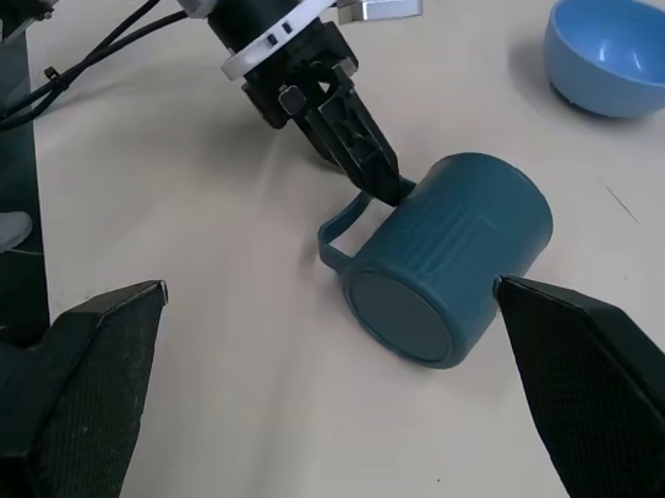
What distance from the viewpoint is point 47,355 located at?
0.064m

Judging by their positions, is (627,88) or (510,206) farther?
(627,88)

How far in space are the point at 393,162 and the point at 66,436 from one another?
23.1cm

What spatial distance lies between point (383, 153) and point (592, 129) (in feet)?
0.736

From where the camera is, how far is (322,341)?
0.260m

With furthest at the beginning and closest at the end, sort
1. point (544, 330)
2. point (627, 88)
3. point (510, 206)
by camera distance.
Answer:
point (627, 88) > point (510, 206) > point (544, 330)

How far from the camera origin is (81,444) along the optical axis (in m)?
0.062

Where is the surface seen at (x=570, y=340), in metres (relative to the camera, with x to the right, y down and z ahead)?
(0.038, 0.015, 0.077)

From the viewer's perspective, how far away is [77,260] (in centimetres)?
27.5

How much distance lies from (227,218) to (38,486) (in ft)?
0.830

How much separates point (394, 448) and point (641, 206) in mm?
254

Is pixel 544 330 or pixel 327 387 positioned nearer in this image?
pixel 544 330

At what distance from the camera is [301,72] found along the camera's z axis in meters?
0.247

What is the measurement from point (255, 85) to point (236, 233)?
0.089 metres

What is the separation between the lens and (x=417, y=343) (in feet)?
0.791

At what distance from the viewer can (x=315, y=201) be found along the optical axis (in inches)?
12.31

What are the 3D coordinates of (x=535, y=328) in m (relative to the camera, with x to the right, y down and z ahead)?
(0.037, 0.014, 0.089)

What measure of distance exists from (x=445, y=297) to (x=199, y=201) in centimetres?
16.9

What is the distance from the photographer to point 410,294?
0.220 m

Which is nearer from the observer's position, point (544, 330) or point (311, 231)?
point (544, 330)

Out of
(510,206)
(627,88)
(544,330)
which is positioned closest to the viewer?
(544,330)

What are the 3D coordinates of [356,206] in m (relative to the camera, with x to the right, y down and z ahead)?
(0.015, -0.026, 0.293)

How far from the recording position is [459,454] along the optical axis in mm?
236
